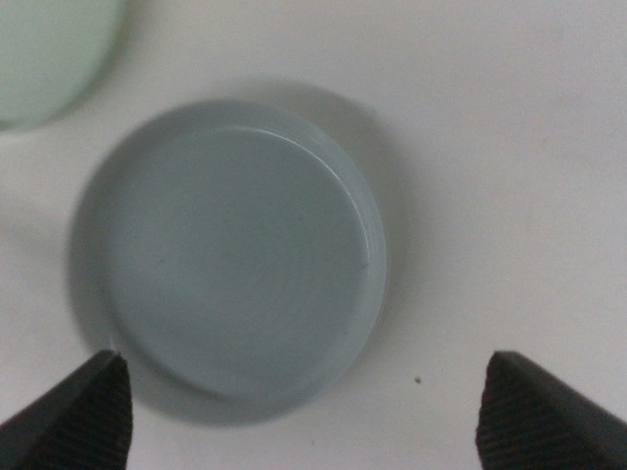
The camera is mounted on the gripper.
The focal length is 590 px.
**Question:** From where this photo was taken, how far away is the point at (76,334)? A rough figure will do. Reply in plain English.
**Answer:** That's 38cm.

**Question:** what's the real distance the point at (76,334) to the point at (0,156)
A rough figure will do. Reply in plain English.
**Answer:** Roughly 14cm.

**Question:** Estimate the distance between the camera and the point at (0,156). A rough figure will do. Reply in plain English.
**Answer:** 41cm or so.

